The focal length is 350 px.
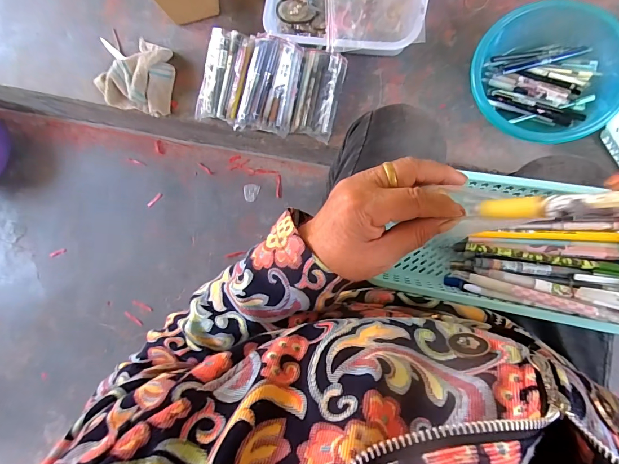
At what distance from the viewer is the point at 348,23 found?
608mm

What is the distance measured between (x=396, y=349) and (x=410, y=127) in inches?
11.22

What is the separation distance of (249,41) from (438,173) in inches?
20.90

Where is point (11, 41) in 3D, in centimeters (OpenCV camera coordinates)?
(-72.7, -46.4, 84.4)

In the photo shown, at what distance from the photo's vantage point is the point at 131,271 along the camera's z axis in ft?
3.02

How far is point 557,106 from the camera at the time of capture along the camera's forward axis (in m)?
0.56

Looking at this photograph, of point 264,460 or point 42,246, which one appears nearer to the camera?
point 264,460

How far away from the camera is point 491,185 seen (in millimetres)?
350

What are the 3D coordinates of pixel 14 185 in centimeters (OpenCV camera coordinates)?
(-84.4, -13.3, 99.1)

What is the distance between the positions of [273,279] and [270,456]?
0.404ft

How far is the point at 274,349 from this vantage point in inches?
8.59

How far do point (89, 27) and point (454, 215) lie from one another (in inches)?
37.81

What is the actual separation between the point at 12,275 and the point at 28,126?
44.7 centimetres

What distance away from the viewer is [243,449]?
0.542 feet

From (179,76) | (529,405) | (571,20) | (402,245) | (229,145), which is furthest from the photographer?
(229,145)

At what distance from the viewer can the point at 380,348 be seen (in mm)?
212

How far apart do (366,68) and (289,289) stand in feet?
1.84

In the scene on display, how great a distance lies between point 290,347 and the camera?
224mm

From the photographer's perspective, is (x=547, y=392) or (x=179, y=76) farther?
(x=179, y=76)

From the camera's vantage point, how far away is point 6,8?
0.88 meters

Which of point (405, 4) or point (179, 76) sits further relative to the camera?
point (179, 76)

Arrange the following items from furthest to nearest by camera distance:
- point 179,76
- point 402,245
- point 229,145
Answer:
point 229,145
point 179,76
point 402,245

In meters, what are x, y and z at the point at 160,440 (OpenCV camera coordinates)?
(-0.071, 0.100, 0.166)
